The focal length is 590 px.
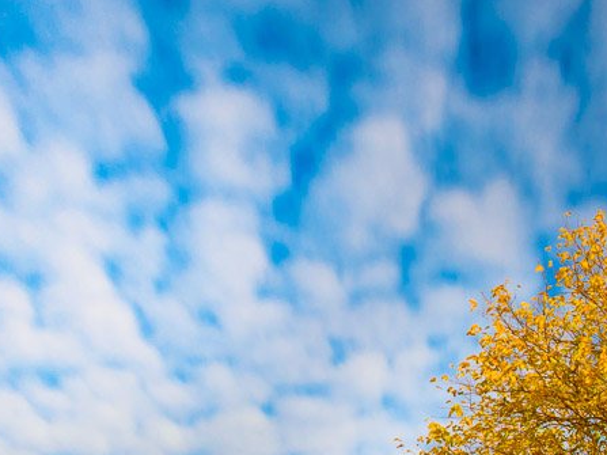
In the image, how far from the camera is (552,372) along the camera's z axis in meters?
15.4

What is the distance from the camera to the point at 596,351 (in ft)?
50.7

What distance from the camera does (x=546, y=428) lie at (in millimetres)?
15958

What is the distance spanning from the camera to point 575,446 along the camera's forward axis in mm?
15660

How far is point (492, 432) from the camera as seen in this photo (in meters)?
16.7

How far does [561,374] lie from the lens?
15108 millimetres
